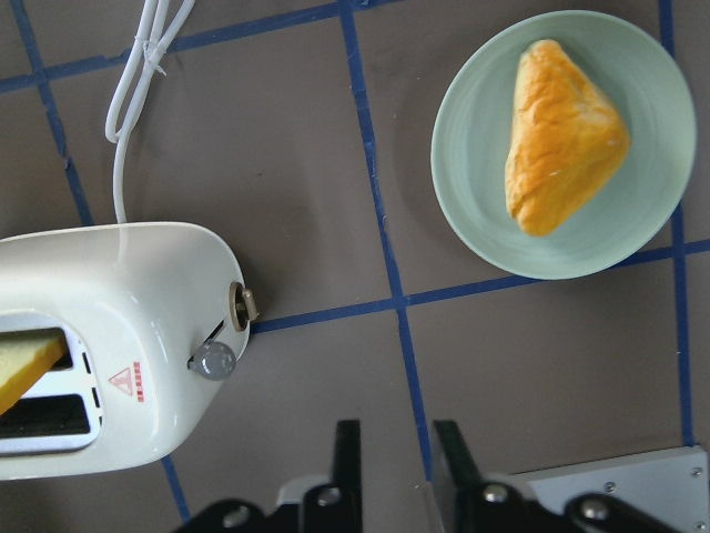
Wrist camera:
Q1. Could you estimate how far point <543, 103> is from the camera? Use a full sentence.
A1. Point <543, 103> is at a depth of 13.8 inches.

Q2. Could you estimate how far point <24, 495> is from the camera? Use a full sentence.
A2. Point <24, 495> is at a depth of 19.2 inches.

Q3. Could you estimate how far point <564, 154> is from the camera? Use a full sentence.
A3. Point <564, 154> is at a depth of 13.9 inches.

Q4. Could you estimate how far point <134, 193> is from the camera? Use a full sentence.
A4. Point <134, 193> is at a depth of 16.3 inches.

Q5. Could you estimate how far point <10, 210> is from the camera? Use a full sentence.
A5. Point <10, 210> is at a depth of 16.5 inches.

Q6. Could you estimate how far point <14, 375> is from the camera? Use a full sentence.
A6. Point <14, 375> is at a depth of 10.3 inches.

Q7. the camera and point <605, 404> more than 30 inches apart?
A7. No

